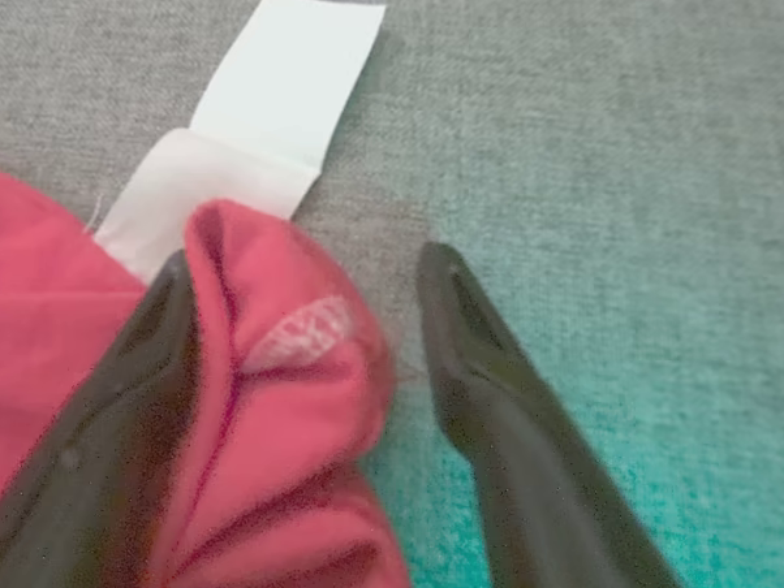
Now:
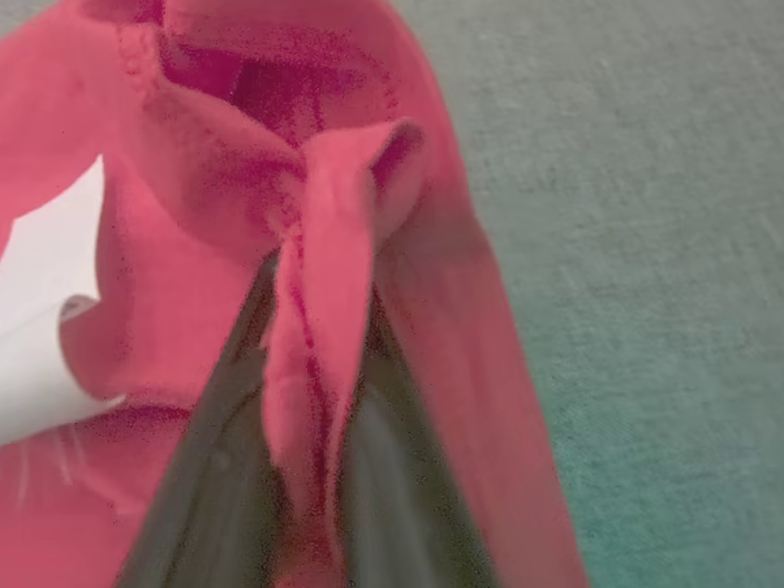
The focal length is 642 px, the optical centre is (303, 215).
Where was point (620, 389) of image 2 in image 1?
out of view
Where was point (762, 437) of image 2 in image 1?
out of view
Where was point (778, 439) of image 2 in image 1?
out of view
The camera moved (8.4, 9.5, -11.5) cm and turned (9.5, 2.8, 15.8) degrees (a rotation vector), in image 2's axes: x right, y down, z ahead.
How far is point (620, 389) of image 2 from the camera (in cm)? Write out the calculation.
In image 1: out of view, so can't triangulate
Depth ~ 13.8 cm
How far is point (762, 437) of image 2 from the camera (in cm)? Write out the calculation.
In image 1: out of view, so can't triangulate
Depth ~ 12.9 cm
